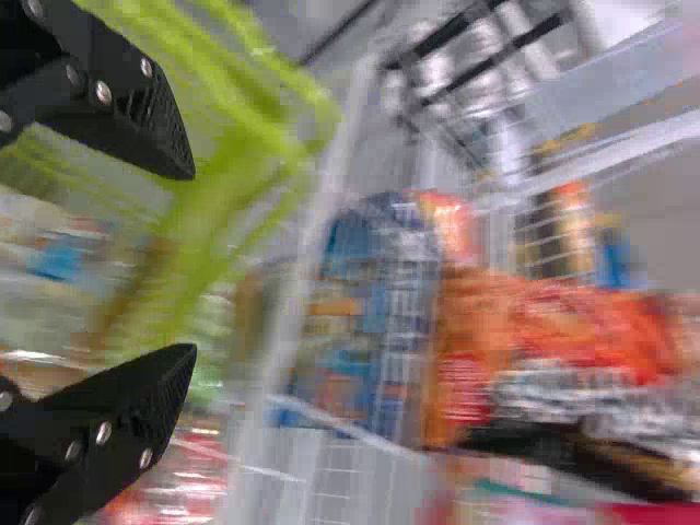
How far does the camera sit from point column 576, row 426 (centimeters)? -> 26.4 cm
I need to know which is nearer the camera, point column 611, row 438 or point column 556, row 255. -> point column 611, row 438
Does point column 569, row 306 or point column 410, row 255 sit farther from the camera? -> point column 410, row 255
